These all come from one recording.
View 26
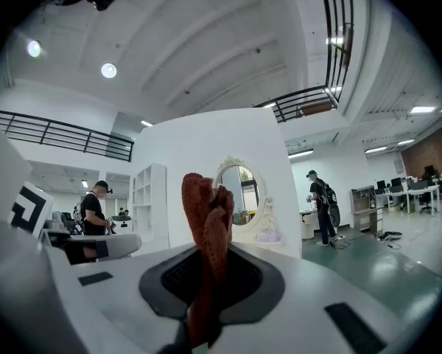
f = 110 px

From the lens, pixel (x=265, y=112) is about 1.0 m away.
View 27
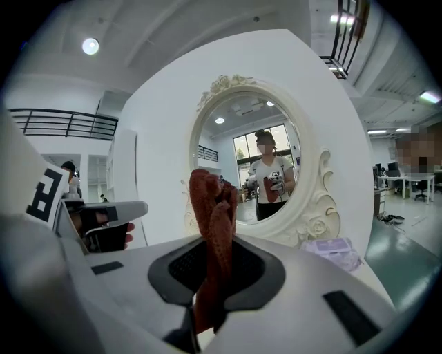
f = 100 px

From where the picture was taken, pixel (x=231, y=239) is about 0.1 m away.
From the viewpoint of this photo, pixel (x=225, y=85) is 0.4 m away.
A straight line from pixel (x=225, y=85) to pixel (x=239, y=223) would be 0.6 m long.
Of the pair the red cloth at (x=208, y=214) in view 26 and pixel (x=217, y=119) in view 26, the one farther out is pixel (x=217, y=119) in view 26.
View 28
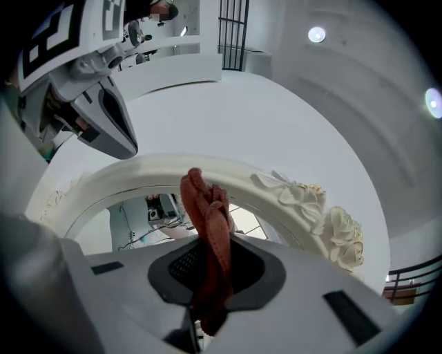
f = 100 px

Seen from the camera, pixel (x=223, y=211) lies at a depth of 0.1 m.
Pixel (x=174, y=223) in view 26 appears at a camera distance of 1.4 m.
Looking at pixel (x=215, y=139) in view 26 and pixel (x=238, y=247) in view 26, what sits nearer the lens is pixel (x=238, y=247) in view 26.
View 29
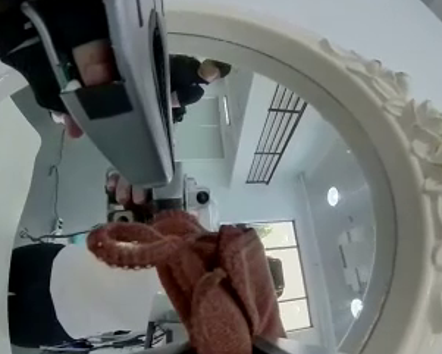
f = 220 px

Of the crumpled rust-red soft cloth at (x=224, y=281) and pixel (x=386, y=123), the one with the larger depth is pixel (x=386, y=123).
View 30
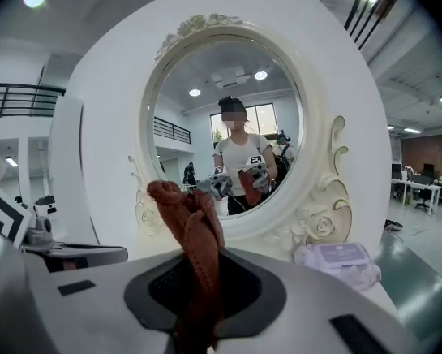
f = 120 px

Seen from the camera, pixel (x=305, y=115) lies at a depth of 0.2 m.
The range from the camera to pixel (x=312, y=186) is 0.2 m.
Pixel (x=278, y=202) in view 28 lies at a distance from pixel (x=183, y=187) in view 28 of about 0.1 m.
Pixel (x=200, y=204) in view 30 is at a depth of 0.1 m.
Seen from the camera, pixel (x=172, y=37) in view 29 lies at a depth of 0.3 m.
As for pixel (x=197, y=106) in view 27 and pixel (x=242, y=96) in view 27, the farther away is pixel (x=197, y=106) in view 27.
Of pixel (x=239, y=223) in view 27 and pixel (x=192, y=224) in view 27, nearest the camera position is pixel (x=239, y=223) in view 27.
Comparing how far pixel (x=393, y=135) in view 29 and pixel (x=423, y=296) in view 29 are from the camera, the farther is pixel (x=393, y=135) in view 29.
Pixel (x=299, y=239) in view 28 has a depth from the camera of 0.1 m.
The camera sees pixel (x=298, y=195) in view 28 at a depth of 0.1 m.
